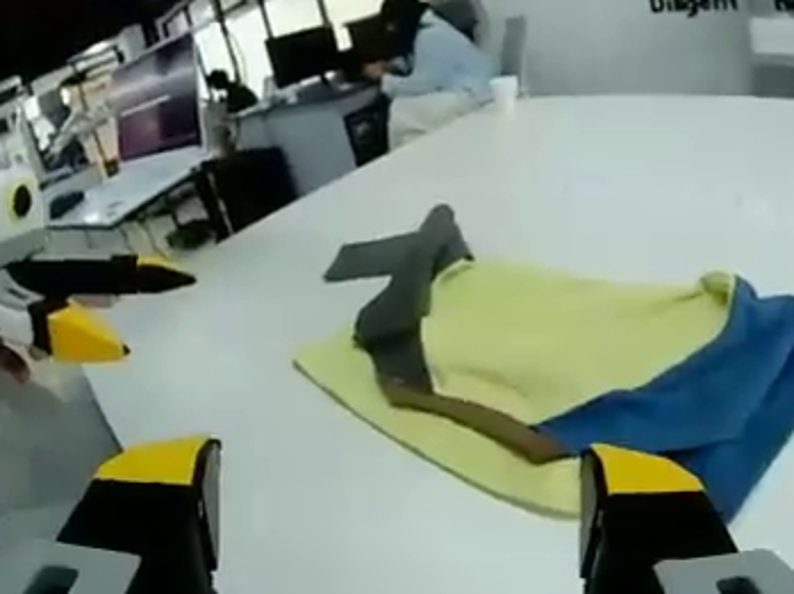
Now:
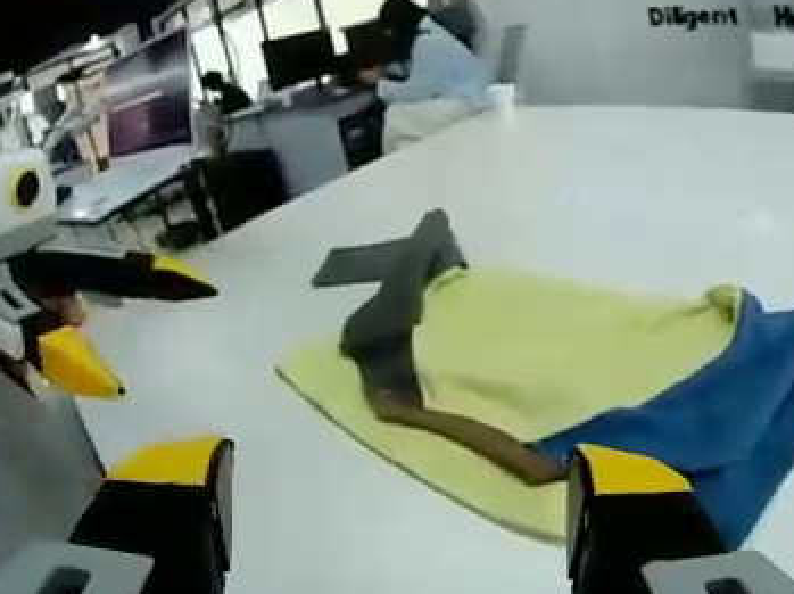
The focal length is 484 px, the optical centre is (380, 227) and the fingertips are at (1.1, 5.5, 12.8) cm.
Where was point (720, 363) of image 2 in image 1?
[713, 346]
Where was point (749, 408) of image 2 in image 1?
[742, 389]
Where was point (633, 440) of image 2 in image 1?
[630, 421]
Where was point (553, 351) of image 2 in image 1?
[555, 338]
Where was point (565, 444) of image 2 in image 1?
[567, 426]
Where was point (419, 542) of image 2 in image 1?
[432, 521]
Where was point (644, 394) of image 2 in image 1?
[642, 378]
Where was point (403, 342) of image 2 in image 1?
[413, 333]
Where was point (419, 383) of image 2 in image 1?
[429, 371]
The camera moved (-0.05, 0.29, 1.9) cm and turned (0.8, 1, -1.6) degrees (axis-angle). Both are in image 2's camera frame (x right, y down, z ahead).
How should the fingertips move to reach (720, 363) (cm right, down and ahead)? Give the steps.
Same point in image 1: (713, 346)
Lens distortion: too large to triangulate
Depth by eye ≈ 24.9 cm
Right of the camera ≈ 22.1 cm
Down from the camera ≈ 8.8 cm
From the fingertips = (right, down, depth) − fingertips = (22.1, 8.8, 24.9) − (1.1, 5.5, 12.8) = (21.0, 3.3, 12.1) cm
If I closed now, would that point be between the fingertips? no
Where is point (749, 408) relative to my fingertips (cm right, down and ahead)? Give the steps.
Same point in image 1: (742, 389)
Lens distortion: too large to triangulate
Depth by eye ≈ 21.4 cm
Right of the camera ≈ 22.4 cm
Down from the camera ≈ 11.0 cm
From the fingertips = (right, down, depth) − fingertips = (22.4, 11.0, 21.4) − (1.1, 5.5, 12.8) = (21.3, 5.5, 8.6) cm
If I closed now, would that point be between the fingertips? no
